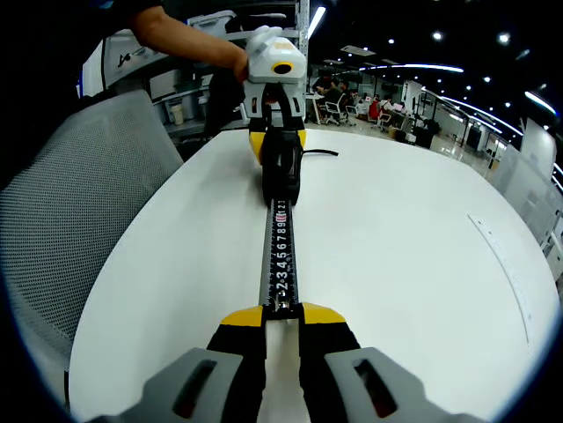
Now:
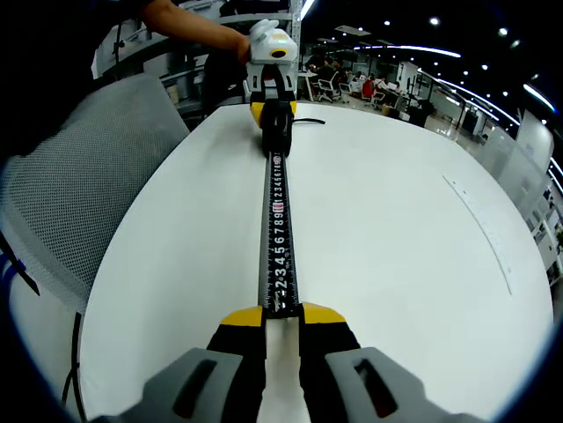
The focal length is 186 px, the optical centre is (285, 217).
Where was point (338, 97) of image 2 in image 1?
[345, 120]
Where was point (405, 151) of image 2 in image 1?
[426, 185]
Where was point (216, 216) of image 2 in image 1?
[201, 291]
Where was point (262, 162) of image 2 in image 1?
[263, 210]
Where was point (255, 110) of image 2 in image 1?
[255, 142]
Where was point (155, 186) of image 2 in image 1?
[137, 232]
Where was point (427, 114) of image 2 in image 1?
[432, 133]
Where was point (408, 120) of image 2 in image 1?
[415, 141]
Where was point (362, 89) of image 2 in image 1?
[369, 111]
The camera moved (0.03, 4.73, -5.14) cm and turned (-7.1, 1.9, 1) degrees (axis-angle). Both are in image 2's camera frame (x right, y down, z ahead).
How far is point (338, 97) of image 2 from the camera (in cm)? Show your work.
In image 1: (345, 120)
Lens distortion: too large to triangulate
Estimated depth ≈ 379.2 cm
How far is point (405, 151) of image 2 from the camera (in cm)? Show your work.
In image 1: (426, 185)
Lens distortion: too large to triangulate
Estimated depth ≈ 36.2 cm
